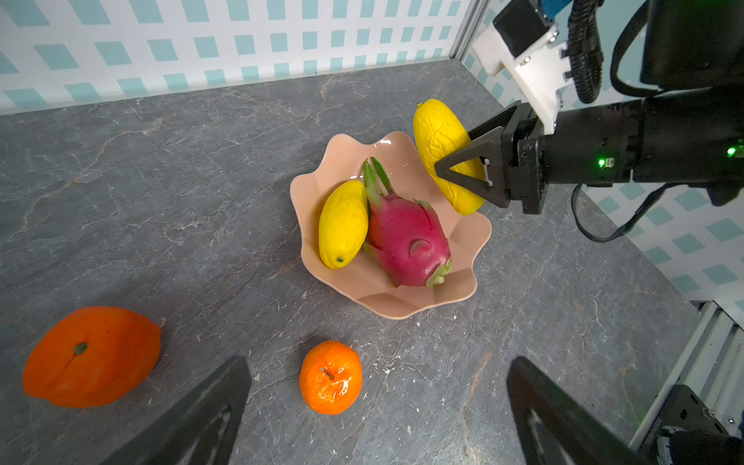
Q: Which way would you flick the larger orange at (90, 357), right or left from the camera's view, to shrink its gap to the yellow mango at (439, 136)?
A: right
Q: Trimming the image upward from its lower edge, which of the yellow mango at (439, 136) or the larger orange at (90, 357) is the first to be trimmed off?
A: the larger orange
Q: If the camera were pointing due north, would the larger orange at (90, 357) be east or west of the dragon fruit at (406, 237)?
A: west
